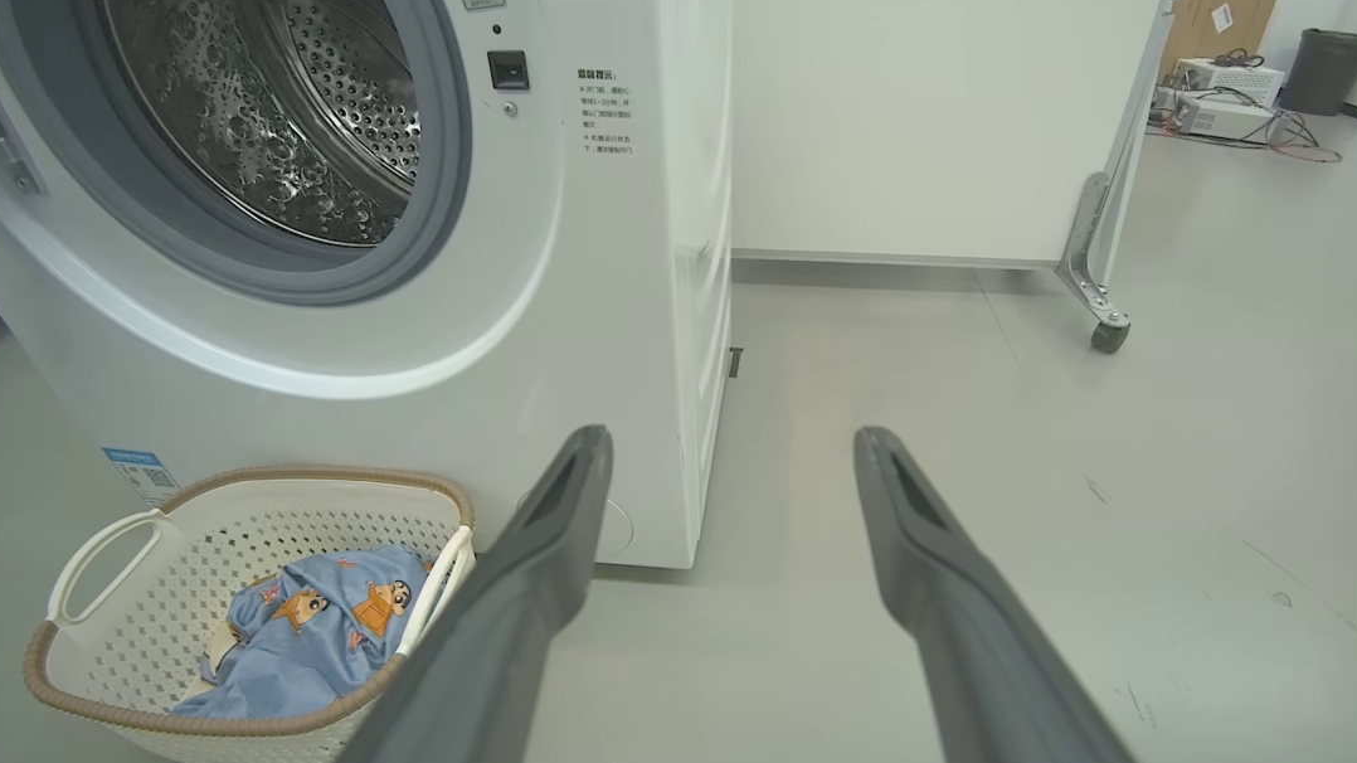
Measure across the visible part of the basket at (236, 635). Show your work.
Physical size ≈ 23.4 cm
Endpoints: (181, 760), (312, 468)
Apparent size = sqrt((312 - 181)^2 + (760 - 468)^2) = 320 px
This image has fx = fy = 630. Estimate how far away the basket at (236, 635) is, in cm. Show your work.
Distance = focal length * physical size / apparent size = 630 * 23.4 / 320 = 46.1 cm
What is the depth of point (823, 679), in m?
0.557
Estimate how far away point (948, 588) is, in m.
0.081
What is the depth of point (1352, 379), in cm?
89.8
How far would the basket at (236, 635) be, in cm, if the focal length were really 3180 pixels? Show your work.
Distance = focal length * physical size / apparent size = 3180 * 23.4 / 320 = 232.5 cm
